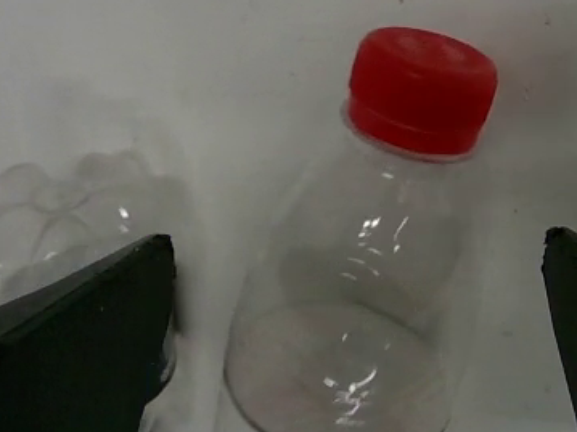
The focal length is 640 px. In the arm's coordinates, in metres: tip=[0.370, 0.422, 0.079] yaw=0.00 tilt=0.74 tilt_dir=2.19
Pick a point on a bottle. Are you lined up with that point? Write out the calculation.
Bottle: at (357, 302)
Where the gripper would land if lowered straight down: (410, 205)
Error right in the image ≈ -0.006 m
Error up in the image ≈ -0.022 m
Image right, in the arm's axes = (cos(yaw), sin(yaw)) = (cos(0.00), sin(0.00)) = (1.000, 0.000)
Image up, in the arm's axes = (-sin(yaw), cos(yaw)) = (0.000, 1.000)
Move = error right × image right + error up × image up = -0.006 × (1.000, 0.000) + (-0.022) × (0.000, 1.000) = (-0.006, -0.022) m
Target = tip + move = (0.370, 0.422) + (-0.006, -0.022) = (0.364, 0.400) m
Length of the move = √((-0.006)² + (-0.022)²) = 0.023 m
Lined up (within 0.02 m)? 0.023 ≥ 0.02, so no
